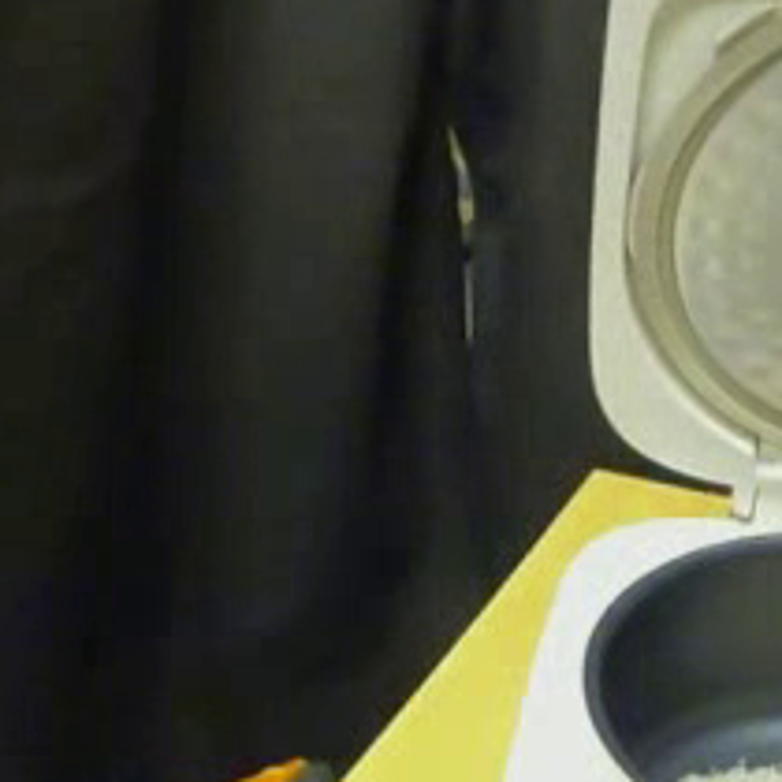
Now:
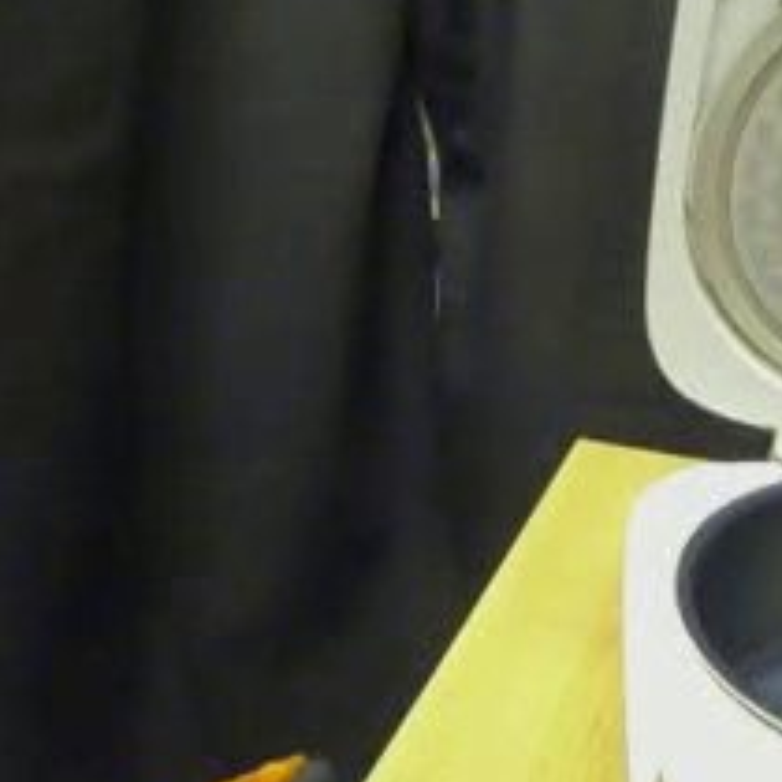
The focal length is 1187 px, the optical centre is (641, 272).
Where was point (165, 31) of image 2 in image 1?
[177, 62]
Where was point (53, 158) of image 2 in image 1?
[60, 188]
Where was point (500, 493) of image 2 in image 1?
[519, 515]
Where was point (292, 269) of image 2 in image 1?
[311, 294]
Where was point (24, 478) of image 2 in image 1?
[32, 496]
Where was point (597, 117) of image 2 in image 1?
hidden
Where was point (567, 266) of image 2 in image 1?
hidden
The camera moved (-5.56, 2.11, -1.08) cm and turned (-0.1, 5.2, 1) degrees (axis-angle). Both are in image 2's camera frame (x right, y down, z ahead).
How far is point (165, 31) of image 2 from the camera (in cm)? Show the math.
Match in image 1: (177, 62)
Lens distortion: too large to triangulate
Depth by eye ≈ 60.8 cm
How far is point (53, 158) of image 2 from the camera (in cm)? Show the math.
Match in image 1: (60, 188)
Lens distortion: too large to triangulate
Depth by eye ≈ 54.2 cm
